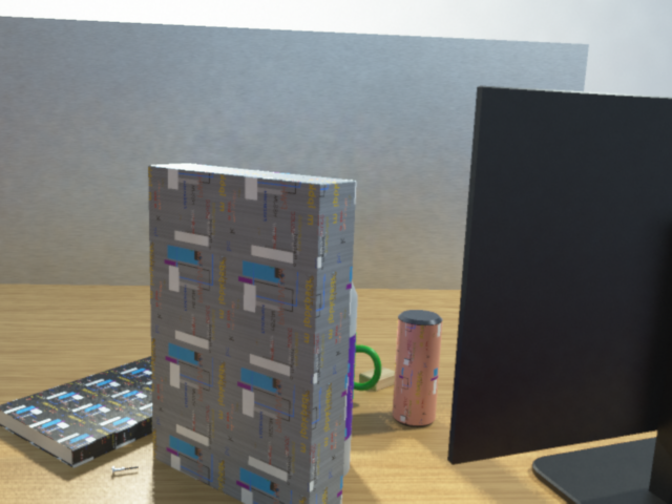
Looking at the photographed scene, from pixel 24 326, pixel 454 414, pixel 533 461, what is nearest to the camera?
pixel 454 414

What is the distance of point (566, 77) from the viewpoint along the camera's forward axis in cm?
139.6

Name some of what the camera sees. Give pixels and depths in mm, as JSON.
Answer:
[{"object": "book", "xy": [85, 414], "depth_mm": 749}, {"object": "box", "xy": [251, 329], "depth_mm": 587}, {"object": "can", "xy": [417, 368], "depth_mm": 778}]

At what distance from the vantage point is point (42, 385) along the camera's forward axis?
2.851ft

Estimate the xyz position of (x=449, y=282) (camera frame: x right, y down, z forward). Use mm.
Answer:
(250, 68, 1460)

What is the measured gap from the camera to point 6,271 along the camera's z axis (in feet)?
4.448

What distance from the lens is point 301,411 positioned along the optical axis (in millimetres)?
566

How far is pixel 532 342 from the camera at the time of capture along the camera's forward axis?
22.57 inches

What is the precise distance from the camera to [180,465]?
0.674 m

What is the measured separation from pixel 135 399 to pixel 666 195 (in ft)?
2.013

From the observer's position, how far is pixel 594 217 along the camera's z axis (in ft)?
1.872

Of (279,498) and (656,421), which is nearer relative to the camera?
(279,498)

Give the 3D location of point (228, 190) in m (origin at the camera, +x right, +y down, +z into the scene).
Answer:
(-0.095, -0.054, 0.580)

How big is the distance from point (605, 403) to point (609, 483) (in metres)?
0.110

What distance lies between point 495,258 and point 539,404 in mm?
147

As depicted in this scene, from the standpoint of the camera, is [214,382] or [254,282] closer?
[254,282]

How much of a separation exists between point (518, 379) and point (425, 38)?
947 mm

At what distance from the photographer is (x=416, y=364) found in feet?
2.551
